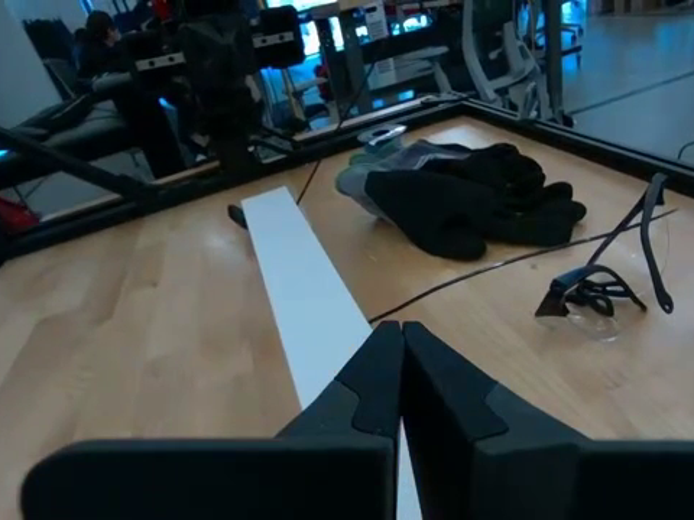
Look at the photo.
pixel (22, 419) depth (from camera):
0.35 meters.
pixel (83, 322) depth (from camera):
0.46 meters.
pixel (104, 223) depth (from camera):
0.70 meters.
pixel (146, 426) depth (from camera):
0.32 meters.
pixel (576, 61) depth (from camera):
3.90 meters.
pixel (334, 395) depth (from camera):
0.07 meters.
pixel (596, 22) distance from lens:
5.07 meters.
